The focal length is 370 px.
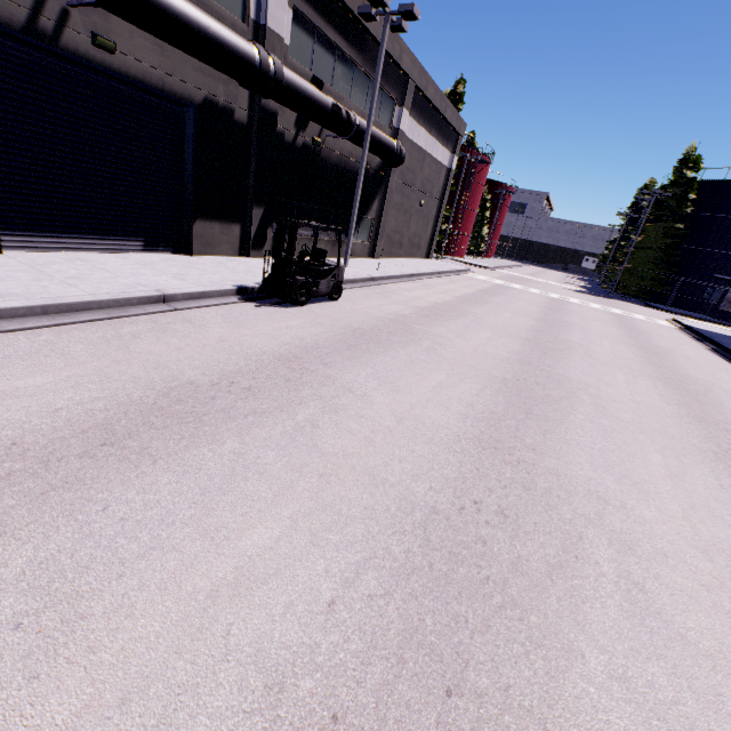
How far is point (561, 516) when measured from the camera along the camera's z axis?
4.12 meters

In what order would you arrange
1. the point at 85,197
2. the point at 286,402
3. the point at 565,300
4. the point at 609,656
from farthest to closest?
the point at 565,300
the point at 85,197
the point at 286,402
the point at 609,656

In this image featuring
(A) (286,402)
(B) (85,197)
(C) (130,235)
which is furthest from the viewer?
(C) (130,235)

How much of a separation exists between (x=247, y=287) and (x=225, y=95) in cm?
690

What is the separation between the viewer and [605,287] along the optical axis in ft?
135

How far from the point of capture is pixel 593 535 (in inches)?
155

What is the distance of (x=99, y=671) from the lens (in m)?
2.09

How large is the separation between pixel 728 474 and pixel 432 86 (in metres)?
25.7

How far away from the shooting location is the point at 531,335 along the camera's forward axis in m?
12.9

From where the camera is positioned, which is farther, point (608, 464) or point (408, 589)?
point (608, 464)

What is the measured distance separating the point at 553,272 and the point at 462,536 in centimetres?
7616

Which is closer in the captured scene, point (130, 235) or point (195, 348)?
point (195, 348)

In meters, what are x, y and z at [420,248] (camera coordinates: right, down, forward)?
(4.75, -10.04, 31.34)

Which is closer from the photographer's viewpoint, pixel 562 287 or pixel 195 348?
pixel 195 348

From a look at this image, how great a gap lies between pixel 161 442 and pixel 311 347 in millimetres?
3892

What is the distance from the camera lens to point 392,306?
12719mm

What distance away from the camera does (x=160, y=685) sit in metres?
2.08

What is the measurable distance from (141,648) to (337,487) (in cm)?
200

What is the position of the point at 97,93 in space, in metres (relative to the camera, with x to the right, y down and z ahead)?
(-6.73, -6.85, 9.19)

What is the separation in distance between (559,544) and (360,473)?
2.16 m

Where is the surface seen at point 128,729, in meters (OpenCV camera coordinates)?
(-1.23, 1.89, 1.90)

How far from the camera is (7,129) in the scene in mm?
8047

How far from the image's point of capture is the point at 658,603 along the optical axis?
3.28 meters
